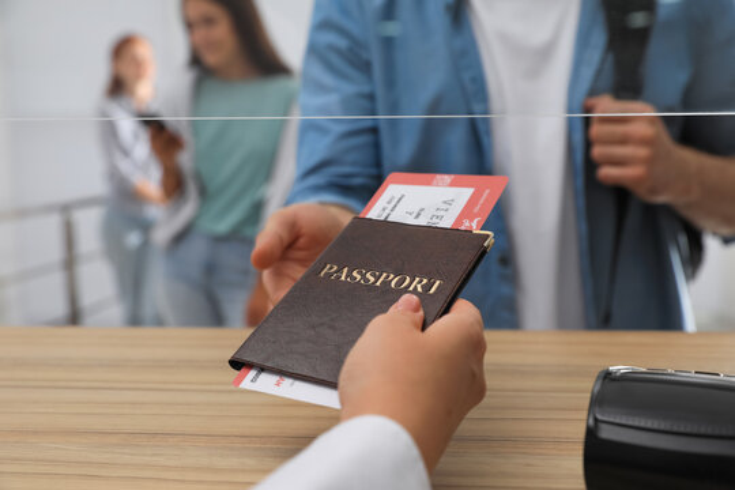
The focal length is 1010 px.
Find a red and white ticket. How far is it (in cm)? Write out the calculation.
Pixel: (410, 211)
Edge pixels: (268, 394), (462, 176)
Apparent size = √((462 - 268)² + (394 - 176)²) = 292 px
Real size ≈ 17.5 cm
Depth = focal length × real size / apparent size = 1010 × 17.5 / 292 = 60.5 cm
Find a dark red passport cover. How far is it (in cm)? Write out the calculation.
Pixel: (361, 294)
Edge pixels: (233, 368), (489, 234)
Apparent size = √((489 - 233)² + (368 - 234)²) = 289 px
Real size ≈ 15.8 cm
Depth = focal length × real size / apparent size = 1010 × 15.8 / 289 = 55.2 cm
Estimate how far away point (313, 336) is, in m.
0.539
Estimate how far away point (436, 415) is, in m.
0.473
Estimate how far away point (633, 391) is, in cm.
49.0
